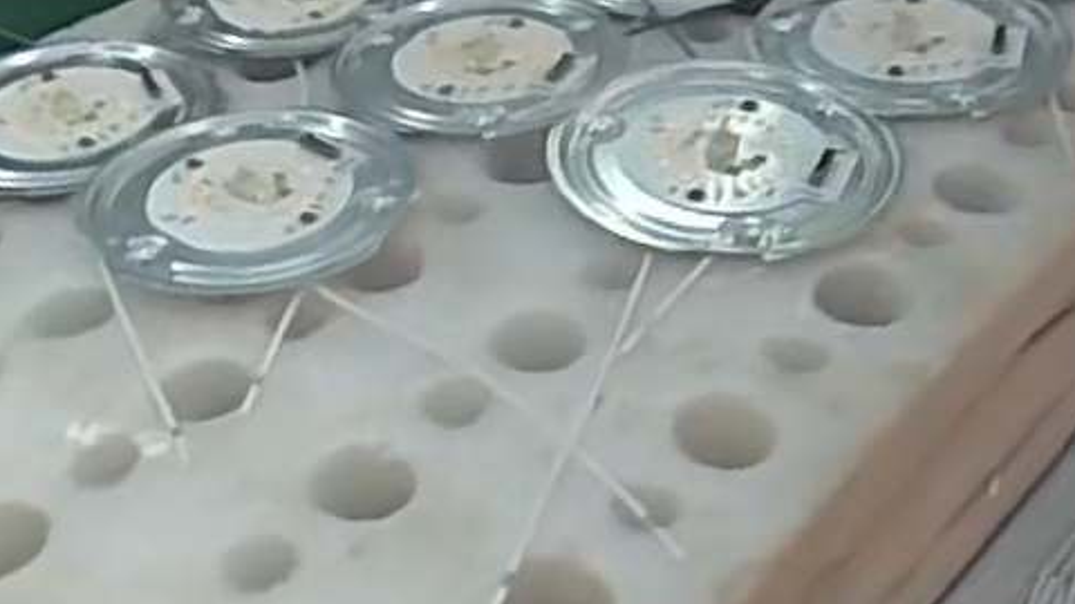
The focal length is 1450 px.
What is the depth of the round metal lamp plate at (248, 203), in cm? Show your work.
Edges: (80, 207), (416, 190)
True size ~ 10.7 cm
Apparent size = sqrt((416 - 80)**2 + (207 - 190)**2) = 336 px
Depth = focal length * true size / apparent size = 1450 * 10.7 / 336 = 46.2 cm
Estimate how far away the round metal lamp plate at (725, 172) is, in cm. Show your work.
Edges: (547, 138), (903, 170)
True size ~ 11.4 cm
Apparent size = sqrt((903 - 547)**2 + (170 - 138)**2) = 357 px
Depth = focal length * true size / apparent size = 1450 * 11.4 / 357 = 46.3 cm
